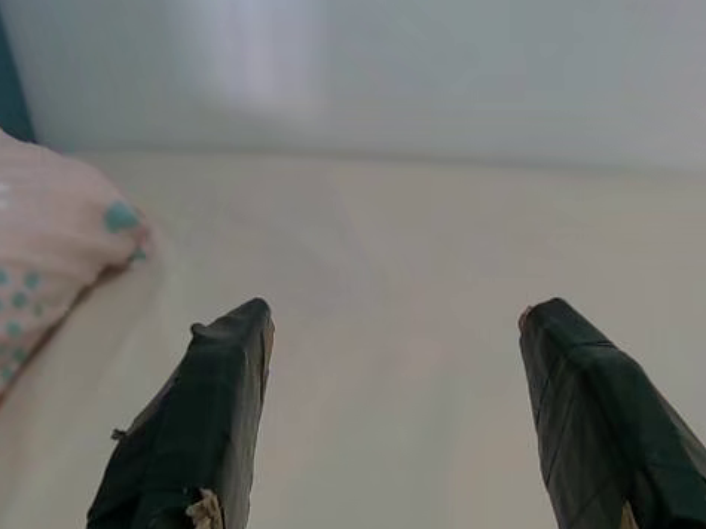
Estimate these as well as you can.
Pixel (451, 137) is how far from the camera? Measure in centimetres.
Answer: 84.5cm
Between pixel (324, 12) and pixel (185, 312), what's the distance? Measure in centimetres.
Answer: 47.4cm
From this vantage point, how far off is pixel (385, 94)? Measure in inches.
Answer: 32.8in
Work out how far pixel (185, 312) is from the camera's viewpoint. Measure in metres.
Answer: 0.540m
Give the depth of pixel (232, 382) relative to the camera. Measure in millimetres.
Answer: 76mm
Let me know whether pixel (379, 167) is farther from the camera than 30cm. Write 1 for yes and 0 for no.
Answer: 1
